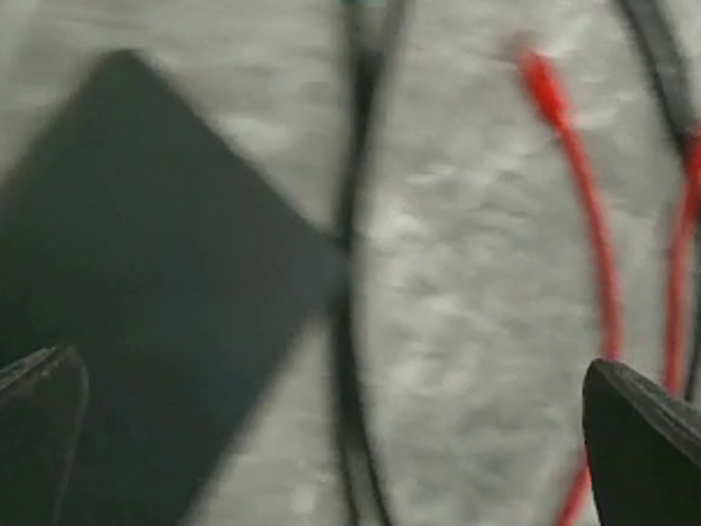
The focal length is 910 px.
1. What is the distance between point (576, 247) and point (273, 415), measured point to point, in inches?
About 6.7 in apart.
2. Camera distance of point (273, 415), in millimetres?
I'd say 312 mm.
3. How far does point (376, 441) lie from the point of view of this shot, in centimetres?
Maybe 34.4 cm.
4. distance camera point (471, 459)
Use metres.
0.378 m from the camera.
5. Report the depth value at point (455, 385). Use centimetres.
Its depth is about 36.8 cm.
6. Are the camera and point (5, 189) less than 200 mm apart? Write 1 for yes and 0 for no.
0
